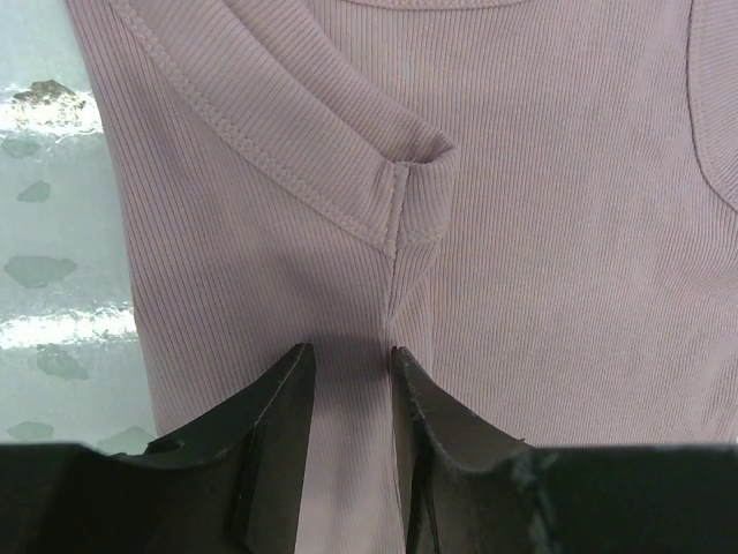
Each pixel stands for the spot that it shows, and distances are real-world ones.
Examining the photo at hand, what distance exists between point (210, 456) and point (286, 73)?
106 millimetres

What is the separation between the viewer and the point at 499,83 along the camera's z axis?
0.487ft

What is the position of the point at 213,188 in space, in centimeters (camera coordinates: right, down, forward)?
(-4.8, -2.7, 13.3)

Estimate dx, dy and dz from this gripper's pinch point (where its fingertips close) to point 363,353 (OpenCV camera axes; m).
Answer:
(0.004, 0.001, 0.010)

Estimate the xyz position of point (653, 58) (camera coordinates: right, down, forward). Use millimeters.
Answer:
(101, -81, 162)

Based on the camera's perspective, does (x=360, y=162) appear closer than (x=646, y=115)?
Yes

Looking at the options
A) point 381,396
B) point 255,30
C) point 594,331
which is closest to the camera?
point 255,30

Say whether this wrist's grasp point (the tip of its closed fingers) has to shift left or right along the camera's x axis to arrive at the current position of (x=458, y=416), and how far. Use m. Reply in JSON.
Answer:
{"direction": "right", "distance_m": 0.024}

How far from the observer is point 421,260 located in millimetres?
154

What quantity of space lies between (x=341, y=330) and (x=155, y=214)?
0.224 feet

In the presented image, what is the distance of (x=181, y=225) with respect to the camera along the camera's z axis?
0.132 metres

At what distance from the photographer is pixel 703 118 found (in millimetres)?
176

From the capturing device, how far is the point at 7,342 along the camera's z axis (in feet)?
0.426

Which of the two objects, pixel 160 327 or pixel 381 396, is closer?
pixel 160 327

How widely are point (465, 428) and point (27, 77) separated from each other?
0.136 m

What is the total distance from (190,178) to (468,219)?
0.301 ft

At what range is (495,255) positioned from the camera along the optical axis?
16.6 centimetres

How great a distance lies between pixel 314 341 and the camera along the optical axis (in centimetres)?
15.4

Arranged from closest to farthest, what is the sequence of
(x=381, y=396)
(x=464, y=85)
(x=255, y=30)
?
(x=255, y=30) → (x=464, y=85) → (x=381, y=396)

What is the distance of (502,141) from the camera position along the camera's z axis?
0.506 feet

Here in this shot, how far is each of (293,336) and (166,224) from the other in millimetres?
53

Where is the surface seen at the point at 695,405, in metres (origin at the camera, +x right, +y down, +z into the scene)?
(0.160, 0.062, 0.222)

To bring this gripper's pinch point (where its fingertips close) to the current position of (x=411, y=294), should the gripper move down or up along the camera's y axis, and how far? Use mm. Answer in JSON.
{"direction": "up", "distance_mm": 19}

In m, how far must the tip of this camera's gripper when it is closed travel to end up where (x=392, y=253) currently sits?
0.036

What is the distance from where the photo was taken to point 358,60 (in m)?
0.135
